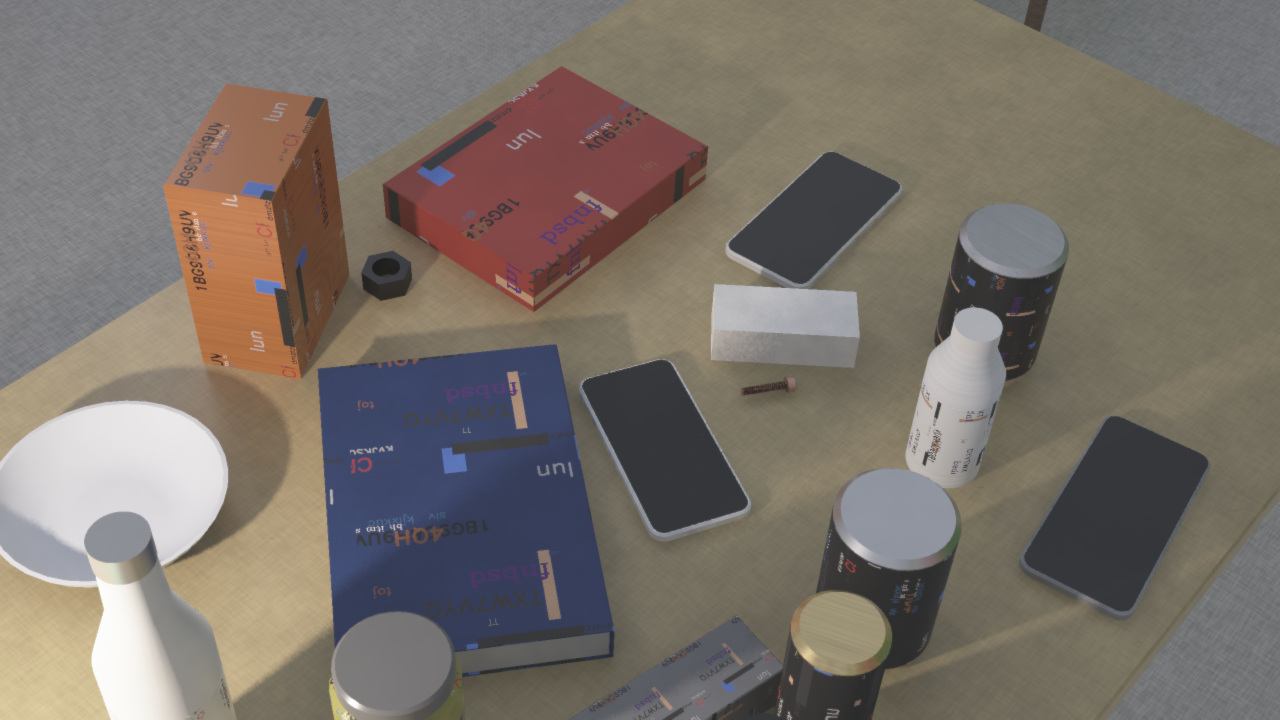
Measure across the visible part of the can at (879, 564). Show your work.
Actual size ≈ 7.1 cm
Edge pixels: (825, 548), (945, 584)
Apparent size = √((945 - 825)² + (584 - 548)²) = 125 px
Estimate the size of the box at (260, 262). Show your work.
Actual size ≈ 19.9 cm
Edge pixels: (238, 85), (274, 374)
Apparent size = √((274 - 238)² + (374 - 85)²) = 291 px
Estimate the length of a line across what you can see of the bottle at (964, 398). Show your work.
Actual size ≈ 4.9 cm
Edge pixels: (921, 386), (996, 407)
Apparent size = √((996 - 921)² + (407 - 386)²) = 78 px
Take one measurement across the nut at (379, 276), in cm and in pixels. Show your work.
Actual size ≈ 3.6 cm
Edge pixels: (362, 280), (411, 270)
Apparent size = √((411 - 362)² + (280 - 270)²) = 50 px
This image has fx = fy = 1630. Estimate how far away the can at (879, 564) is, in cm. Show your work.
Depth = focal length · actual size / apparent size = 1630 · 7.1 / 125 = 92.6 cm
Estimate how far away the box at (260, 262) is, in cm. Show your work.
Depth = focal length · actual size / apparent size = 1630 · 19.9 / 291 = 111.5 cm
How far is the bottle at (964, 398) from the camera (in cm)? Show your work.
Depth = focal length · actual size / apparent size = 1630 · 4.9 / 78 = 102.4 cm
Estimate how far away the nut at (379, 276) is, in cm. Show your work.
Depth = focal length · actual size / apparent size = 1630 · 3.6 / 50 = 117.4 cm
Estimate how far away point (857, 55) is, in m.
1.423
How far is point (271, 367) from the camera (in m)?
1.132
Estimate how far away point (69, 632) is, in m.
0.986
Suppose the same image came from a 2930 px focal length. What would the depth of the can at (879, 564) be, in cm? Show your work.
Depth = focal length · actual size / apparent size = 2930 · 7.1 / 125 = 166.4 cm
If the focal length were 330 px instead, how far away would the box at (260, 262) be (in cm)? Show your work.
Depth = focal length · actual size / apparent size = 330 · 19.9 / 291 = 22.6 cm
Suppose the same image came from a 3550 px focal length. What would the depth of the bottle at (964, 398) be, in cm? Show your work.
Depth = focal length · actual size / apparent size = 3550 · 4.9 / 78 = 223.0 cm
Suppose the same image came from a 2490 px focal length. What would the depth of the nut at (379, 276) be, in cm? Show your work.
Depth = focal length · actual size / apparent size = 2490 · 3.6 / 50 = 179.3 cm
